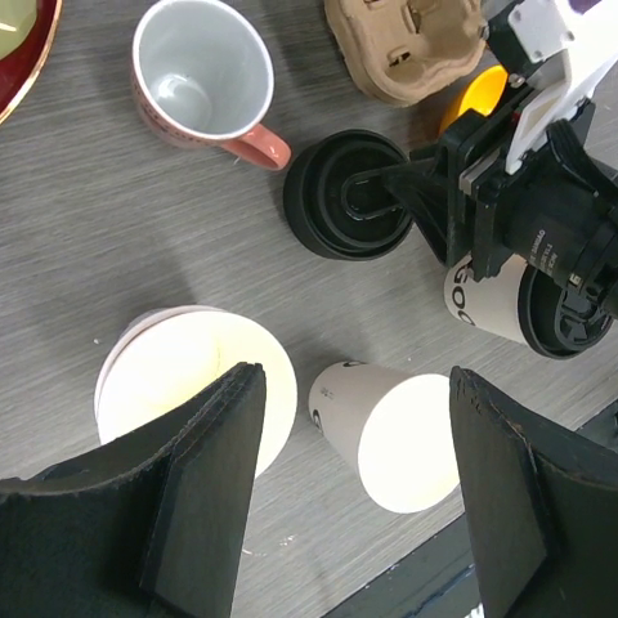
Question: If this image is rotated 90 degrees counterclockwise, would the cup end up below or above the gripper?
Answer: below

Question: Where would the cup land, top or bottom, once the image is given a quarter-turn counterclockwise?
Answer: bottom

